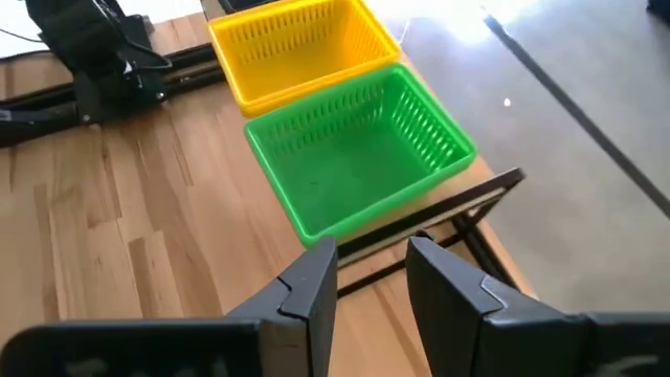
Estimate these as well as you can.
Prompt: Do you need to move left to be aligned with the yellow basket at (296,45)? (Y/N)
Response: Y

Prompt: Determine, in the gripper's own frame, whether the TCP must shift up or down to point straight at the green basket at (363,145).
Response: Go down.

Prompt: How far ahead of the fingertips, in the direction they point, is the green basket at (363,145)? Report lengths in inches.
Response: I'd say 9.1in.

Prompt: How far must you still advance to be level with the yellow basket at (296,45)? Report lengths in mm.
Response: The yellow basket at (296,45) is 316mm ahead.

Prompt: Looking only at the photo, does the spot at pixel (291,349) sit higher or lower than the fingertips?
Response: In the photo, the spot at pixel (291,349) appears lower than the fingertips.

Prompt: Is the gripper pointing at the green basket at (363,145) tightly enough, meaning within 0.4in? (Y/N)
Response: N

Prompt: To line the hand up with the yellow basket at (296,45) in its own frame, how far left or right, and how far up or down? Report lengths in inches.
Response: You'd move 2.4in to the left and 2.9in up.

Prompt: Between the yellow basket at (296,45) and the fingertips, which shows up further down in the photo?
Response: The fingertips are further down in the photo.

